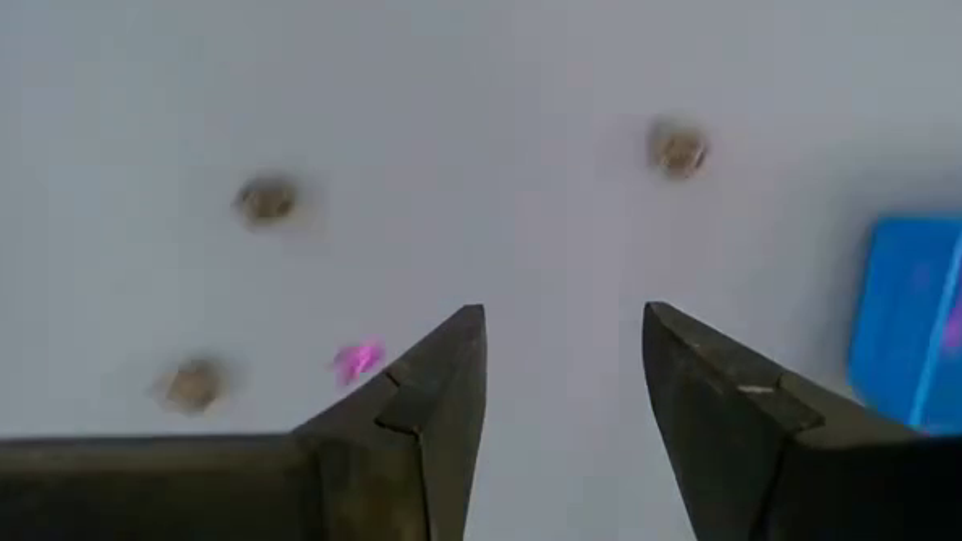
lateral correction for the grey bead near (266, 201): Left.
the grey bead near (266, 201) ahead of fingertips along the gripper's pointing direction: 11.5 centimeters.
